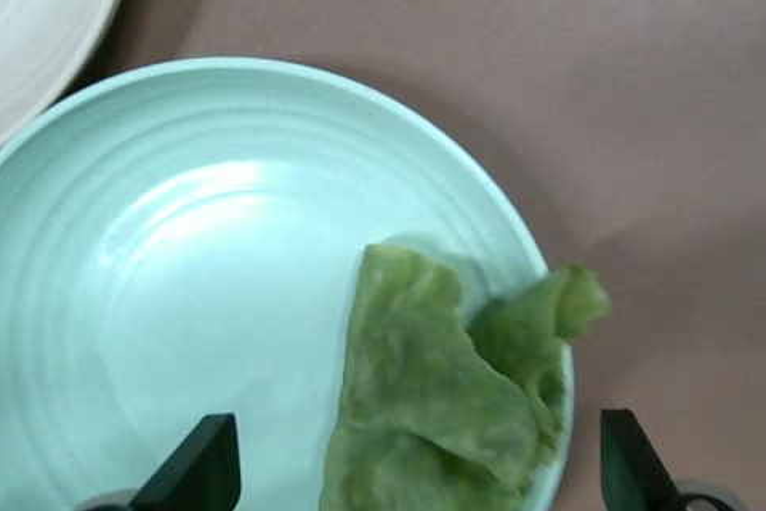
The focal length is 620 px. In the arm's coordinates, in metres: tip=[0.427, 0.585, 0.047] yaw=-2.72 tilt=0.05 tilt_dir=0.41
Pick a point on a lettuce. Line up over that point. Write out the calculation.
Lettuce: at (444, 425)
Spot straight below the gripper: (423, 409)
Error right in the picture ≈ 0.006 m
Error up in the picture ≈ -0.004 m
Picture right, in the arm's axes = (cos(yaw), sin(yaw)) = (cos(-2.72), sin(-2.72)) = (-0.912, -0.409)
Picture up, in the arm's axes = (-sin(yaw), cos(yaw)) = (0.409, -0.912)
Move = error right · picture right + error up · picture up = 0.006 · (-0.912, -0.409) + (-0.004) · (0.409, -0.912) = (-0.007, 0.001) m
Target = tip + move = (0.427, 0.585) + (-0.007, 0.001) = (0.420, 0.586) m
Distance to move = √((-0.007)² + 0.001²) = 0.007 m
Lined up to begin with (within 0.02 m)? 0.007 < 0.02, so yes
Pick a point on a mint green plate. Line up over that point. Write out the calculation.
Mint green plate: at (156, 290)
Spot straight below the gripper: (423, 409)
Error right in the picture ≈ -0.092 m
Error up in the picture ≈ 0.024 m
Picture right, in the arm's axes = (cos(yaw), sin(yaw)) = (cos(-2.72), sin(-2.72)) = (-0.912, -0.409)
Picture up, in the arm's axes = (-sin(yaw), cos(yaw)) = (0.409, -0.912)
Move = error right · picture right + error up · picture up = -0.092 · (-0.912, -0.409) + 0.024 · (0.409, -0.912) = (0.094, 0.016) m
Target = tip + move = (0.427, 0.585) + (0.094, 0.016) = (0.521, 0.601) m
Distance to move = √(0.094² + 0.016²) = 0.095 m
Lined up to begin with (within 0.02 m)? 0.095 ≥ 0.02, so no
